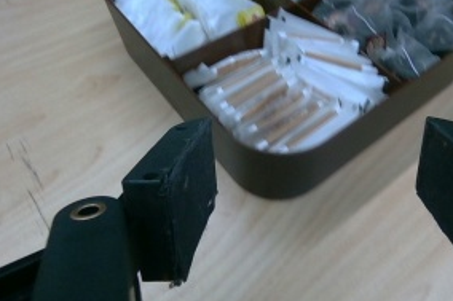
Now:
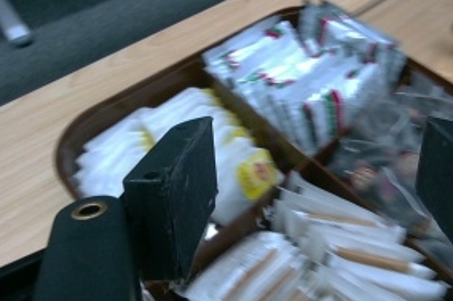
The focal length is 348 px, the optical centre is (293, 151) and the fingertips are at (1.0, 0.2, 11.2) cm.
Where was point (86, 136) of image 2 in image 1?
out of view
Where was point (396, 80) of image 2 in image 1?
out of view
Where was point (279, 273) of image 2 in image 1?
[262, 64]
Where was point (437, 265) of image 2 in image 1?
[382, 69]
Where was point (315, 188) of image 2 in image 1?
[296, 18]
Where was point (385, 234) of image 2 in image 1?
[345, 48]
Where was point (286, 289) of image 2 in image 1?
[264, 70]
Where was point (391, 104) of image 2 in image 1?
out of view
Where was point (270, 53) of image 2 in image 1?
out of view
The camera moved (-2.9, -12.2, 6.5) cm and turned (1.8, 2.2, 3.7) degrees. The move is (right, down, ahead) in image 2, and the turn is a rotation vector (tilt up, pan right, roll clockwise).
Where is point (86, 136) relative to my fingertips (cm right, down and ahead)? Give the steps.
Same point in image 1: out of view, so can't triangulate
Estimated depth ≈ 24.0 cm
Right of the camera = (x - centre x) × depth / focal length = (86 - 293) × 24.0 / 348 = -14.3 cm
Down from the camera = (y - centre y) × depth / focal length = (136 - 151) × 24.0 / 348 = -1.0 cm
From the fingertips = (right, down, depth) - fingertips = (-14.3, -1.0, 24.0) - (1.0, 0.2, 11.2) = (-15.3, -1.2, 12.8) cm
Between the fingers? no
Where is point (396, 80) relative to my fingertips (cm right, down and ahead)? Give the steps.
Same point in image 1: out of view, so can't triangulate
Estimated depth ≈ 28.4 cm
Right of the camera = (x - centre x) × depth / focal length = (396 - 293) × 28.4 / 348 = 8.4 cm
Down from the camera = (y - centre y) × depth / focal length = (80 - 151) × 28.4 / 348 = -5.8 cm
From the fingertips = (right, down, depth) - fingertips = (8.4, -5.8, 28.4) - (1.0, 0.2, 11.2) = (7.4, -6.0, 17.2) cm
Between the fingers? no
